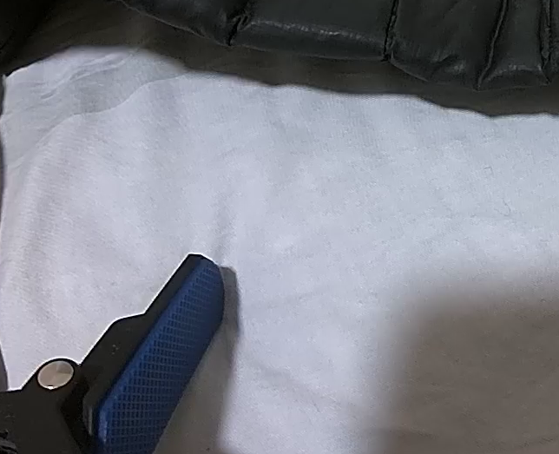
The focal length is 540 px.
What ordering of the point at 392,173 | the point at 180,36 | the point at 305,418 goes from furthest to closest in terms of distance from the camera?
the point at 180,36 > the point at 392,173 > the point at 305,418

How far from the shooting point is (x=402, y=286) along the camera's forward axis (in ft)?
0.337

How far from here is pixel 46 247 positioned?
129 mm

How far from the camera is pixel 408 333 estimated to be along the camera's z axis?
98 millimetres

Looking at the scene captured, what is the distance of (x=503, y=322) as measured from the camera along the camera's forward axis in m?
0.094

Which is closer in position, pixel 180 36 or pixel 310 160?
pixel 310 160

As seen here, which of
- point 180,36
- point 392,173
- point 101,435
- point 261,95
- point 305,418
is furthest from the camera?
point 180,36

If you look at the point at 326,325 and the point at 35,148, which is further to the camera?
the point at 35,148

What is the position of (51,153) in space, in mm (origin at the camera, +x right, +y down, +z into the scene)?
(-68, -17, 146)

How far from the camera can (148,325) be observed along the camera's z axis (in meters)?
0.091

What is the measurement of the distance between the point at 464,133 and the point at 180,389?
8.3 centimetres

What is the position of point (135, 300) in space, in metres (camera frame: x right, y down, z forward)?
(-0.032, 0.017, 0.116)

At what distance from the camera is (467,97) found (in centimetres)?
12.1

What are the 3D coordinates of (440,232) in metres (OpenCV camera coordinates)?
(0.033, 0.001, 0.106)

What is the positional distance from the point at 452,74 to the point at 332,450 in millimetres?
81

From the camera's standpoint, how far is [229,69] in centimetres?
14.6

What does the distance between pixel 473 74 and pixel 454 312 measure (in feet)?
0.168

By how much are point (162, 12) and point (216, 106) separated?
0.030 m

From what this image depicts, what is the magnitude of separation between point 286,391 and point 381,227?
4.0 cm

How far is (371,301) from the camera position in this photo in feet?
0.338

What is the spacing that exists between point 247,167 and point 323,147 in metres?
0.019

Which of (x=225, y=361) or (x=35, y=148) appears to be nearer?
(x=225, y=361)

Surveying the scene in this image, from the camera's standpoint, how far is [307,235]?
0.374 feet
